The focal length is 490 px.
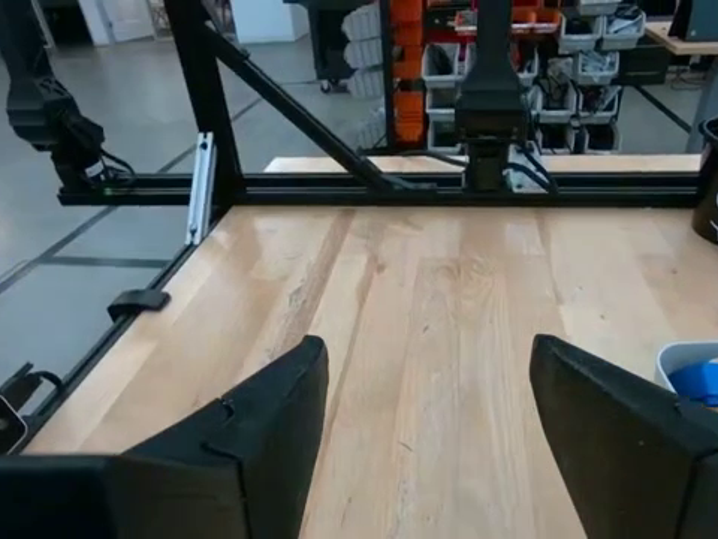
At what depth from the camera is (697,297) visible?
445mm

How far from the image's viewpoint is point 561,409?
8.7 centimetres

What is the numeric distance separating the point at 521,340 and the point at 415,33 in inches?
89.45

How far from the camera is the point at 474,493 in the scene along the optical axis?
1.010 ft

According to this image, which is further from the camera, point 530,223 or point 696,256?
point 530,223

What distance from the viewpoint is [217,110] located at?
2.060 feet

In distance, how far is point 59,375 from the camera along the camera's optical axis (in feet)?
1.422

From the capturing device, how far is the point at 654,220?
1.875 feet

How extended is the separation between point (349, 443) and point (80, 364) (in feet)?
0.874

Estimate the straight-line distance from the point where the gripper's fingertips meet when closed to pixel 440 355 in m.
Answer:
0.317

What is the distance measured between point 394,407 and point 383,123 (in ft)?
8.161

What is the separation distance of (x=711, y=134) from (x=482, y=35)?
0.268m

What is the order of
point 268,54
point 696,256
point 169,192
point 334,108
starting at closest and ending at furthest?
point 696,256 < point 169,192 < point 334,108 < point 268,54

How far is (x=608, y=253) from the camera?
520mm

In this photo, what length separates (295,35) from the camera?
4.795m

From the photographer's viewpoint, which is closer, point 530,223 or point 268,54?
point 530,223

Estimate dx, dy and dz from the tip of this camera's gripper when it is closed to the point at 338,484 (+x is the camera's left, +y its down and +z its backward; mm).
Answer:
(29, 125, -215)

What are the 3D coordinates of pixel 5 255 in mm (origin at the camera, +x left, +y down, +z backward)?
(1623, -65, -2276)

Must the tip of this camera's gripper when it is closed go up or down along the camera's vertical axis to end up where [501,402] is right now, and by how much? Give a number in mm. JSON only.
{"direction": "down", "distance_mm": 83}

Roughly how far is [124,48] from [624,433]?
6.466 meters

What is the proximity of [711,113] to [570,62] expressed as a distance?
0.820 metres

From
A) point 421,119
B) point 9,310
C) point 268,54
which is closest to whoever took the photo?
point 9,310

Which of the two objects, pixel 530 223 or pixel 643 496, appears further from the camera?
pixel 530 223

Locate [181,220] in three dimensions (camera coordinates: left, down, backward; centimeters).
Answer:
(25.3, -7.0, -70.4)

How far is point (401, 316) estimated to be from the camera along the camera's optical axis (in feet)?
1.528

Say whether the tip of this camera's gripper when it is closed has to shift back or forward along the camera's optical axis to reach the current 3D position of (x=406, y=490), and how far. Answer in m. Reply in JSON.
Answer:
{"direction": "forward", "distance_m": 0.207}

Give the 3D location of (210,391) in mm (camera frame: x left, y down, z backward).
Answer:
(123, 102, -407)
